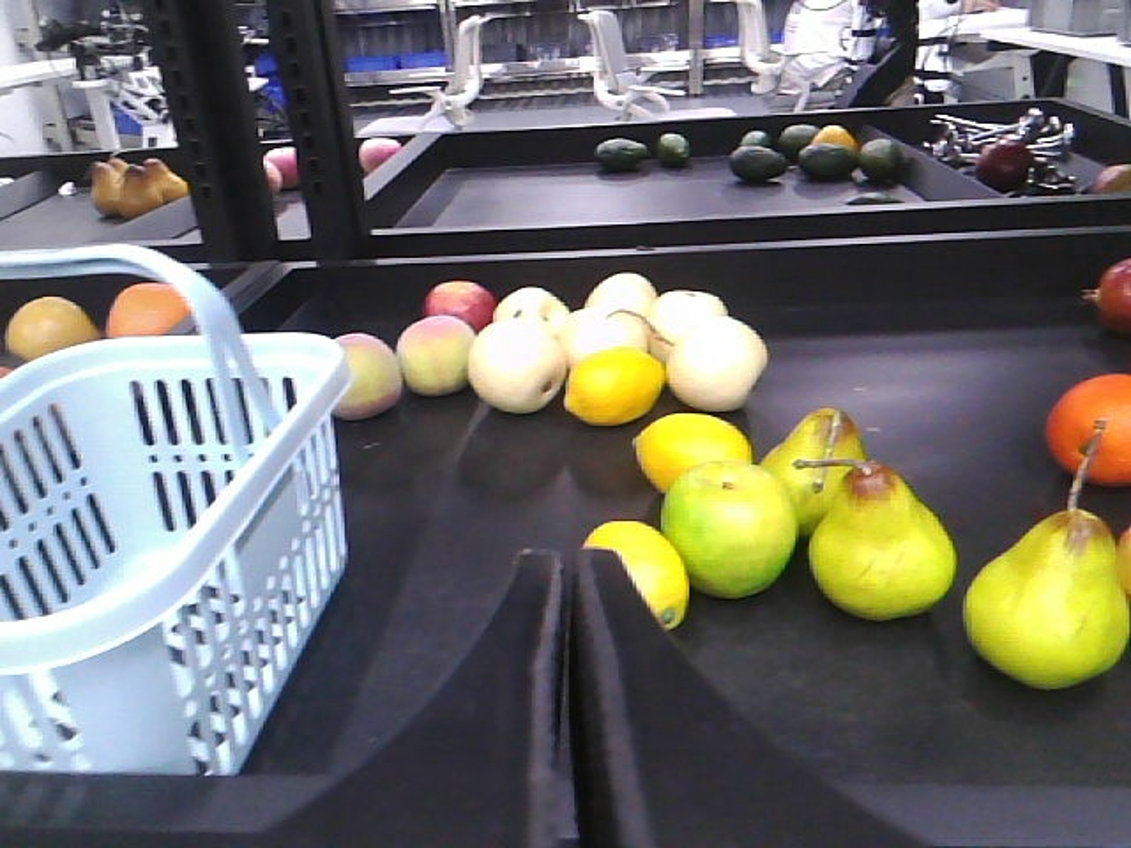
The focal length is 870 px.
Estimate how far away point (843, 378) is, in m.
0.80
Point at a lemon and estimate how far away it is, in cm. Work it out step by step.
Pixel: (654, 564)
Edge pixels: (605, 523), (686, 604)
Size in pixels = √((686 - 605)² + (604 - 523)²) = 115 px
Real size ≈ 6.9 cm
Depth = focal length × real size / size in pixels = 870 × 6.9 / 115 = 52.2 cm
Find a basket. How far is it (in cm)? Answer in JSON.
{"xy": [179, 440], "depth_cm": 57.4}
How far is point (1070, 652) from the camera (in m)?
0.42
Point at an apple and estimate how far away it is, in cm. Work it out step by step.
Pixel: (728, 520)
Edge pixels: (699, 465), (766, 588)
Size in pixels = √((766 - 699)² + (588 - 465)²) = 140 px
Real size ≈ 8.3 cm
Depth = focal length × real size / size in pixels = 870 × 8.3 / 140 = 51.6 cm
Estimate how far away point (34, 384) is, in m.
0.53
